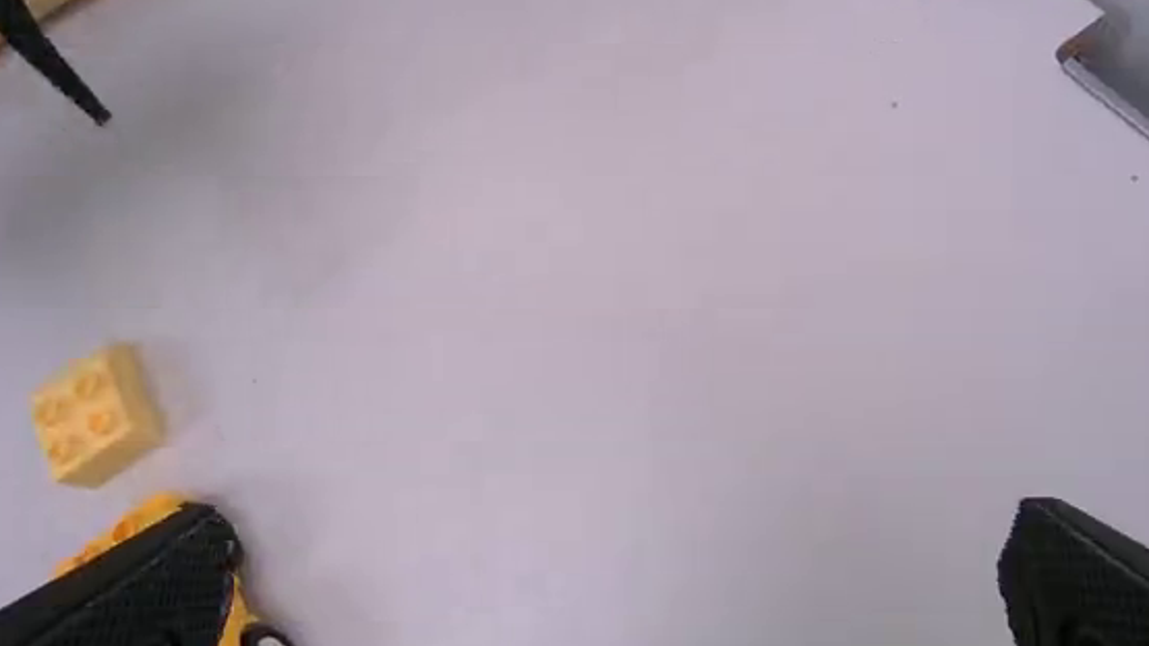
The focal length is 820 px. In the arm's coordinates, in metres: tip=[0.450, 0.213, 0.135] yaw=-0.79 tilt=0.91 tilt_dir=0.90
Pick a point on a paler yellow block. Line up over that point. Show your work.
Paler yellow block: pixel (98, 419)
Spot straight below the gripper: (712, 605)
Error right in the image ~ -0.214 m
Error up in the image ~ 0.063 m
Image right, in the arm's axes = (cos(yaw), sin(yaw)) = (cos(-0.79), sin(-0.79)) = (0.704, -0.710)
Image up, in the arm's axes = (-sin(yaw), cos(yaw)) = (0.710, 0.704)
Move = error right * image right + error up * image up = -0.214 * (0.704, -0.710) + 0.063 * (0.710, 0.704) = (-0.106, 0.196) m
Target = tip + move = (0.450, 0.213) + (-0.106, 0.196) = (0.344, 0.409) m
Distance to move = sqrt((-0.106)**2 + 0.196**2) = 0.223 m
Already lined up (within 0.02 m)? 0.223 >= 0.02, so no
